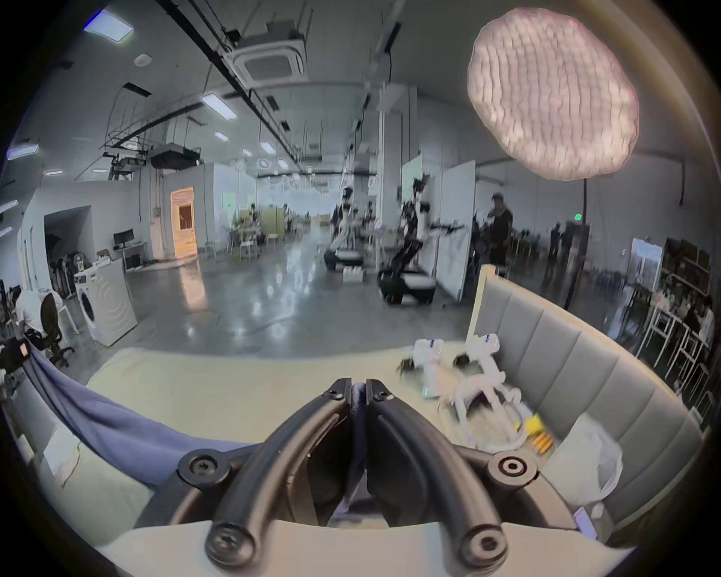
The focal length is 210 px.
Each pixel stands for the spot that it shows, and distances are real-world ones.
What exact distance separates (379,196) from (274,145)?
405.1cm

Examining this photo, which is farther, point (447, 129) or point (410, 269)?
point (447, 129)

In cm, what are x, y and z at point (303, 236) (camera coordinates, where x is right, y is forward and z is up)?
(-184.1, 663.3, 168.4)

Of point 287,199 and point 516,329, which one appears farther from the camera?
point 287,199

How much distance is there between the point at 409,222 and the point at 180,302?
3371 mm

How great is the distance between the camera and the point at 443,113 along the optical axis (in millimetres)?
5198

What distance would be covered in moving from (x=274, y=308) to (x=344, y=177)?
5.91 m

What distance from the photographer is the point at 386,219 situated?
5558 millimetres

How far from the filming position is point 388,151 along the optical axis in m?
4.99

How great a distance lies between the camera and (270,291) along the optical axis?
9.509 ft

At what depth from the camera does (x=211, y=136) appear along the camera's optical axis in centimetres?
461.8

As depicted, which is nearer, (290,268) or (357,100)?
(290,268)

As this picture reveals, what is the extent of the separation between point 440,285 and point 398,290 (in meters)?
1.07

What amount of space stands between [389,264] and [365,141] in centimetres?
565.5

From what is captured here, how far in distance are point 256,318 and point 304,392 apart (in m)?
1.73

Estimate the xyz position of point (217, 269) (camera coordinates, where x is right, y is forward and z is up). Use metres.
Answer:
(-3.221, 4.111, 0.442)

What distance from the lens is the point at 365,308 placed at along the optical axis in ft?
8.06

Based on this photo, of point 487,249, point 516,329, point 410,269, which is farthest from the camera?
point 487,249

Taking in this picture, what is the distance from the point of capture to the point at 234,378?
694 mm

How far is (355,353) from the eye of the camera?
1.63 meters

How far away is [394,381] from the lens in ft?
2.44

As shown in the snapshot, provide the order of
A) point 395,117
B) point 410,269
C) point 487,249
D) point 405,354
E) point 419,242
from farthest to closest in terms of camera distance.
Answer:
point 395,117
point 487,249
point 410,269
point 419,242
point 405,354

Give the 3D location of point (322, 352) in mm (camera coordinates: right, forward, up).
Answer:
(-306, 1637, -506)
